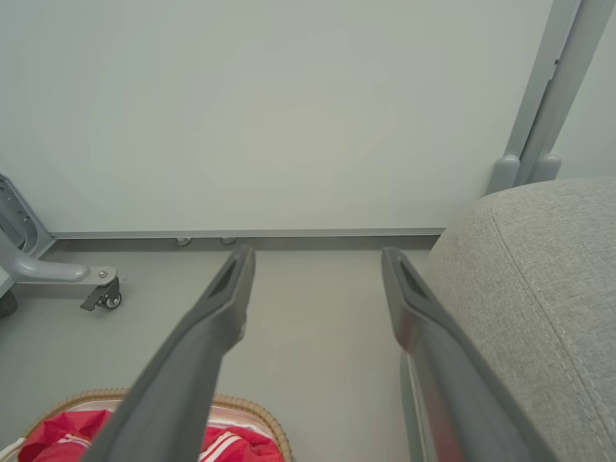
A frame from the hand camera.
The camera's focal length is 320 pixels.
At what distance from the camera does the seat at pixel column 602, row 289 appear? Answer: 7.3 inches
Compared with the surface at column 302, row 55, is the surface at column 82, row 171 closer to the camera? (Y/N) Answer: N
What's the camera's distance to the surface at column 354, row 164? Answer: 21.9 inches
